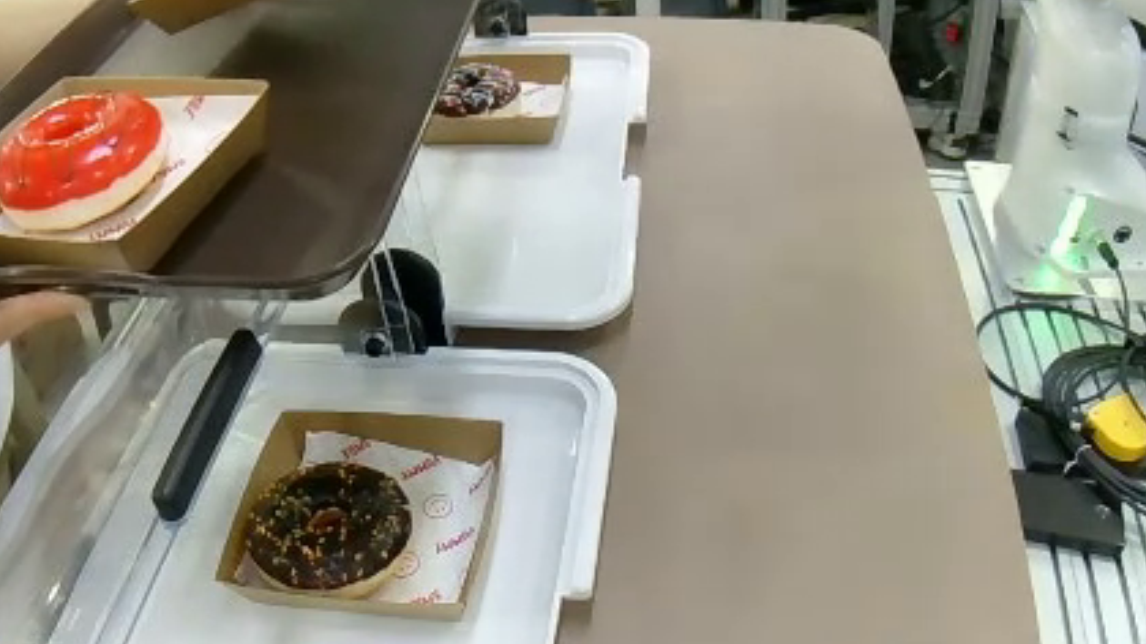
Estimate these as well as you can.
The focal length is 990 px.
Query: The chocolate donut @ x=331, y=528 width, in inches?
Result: 3.6in.
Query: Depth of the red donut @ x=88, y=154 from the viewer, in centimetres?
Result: 39.5cm.
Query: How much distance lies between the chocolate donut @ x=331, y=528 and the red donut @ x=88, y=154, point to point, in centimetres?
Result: 24.7cm.
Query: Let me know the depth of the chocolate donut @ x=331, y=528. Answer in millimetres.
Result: 547mm.
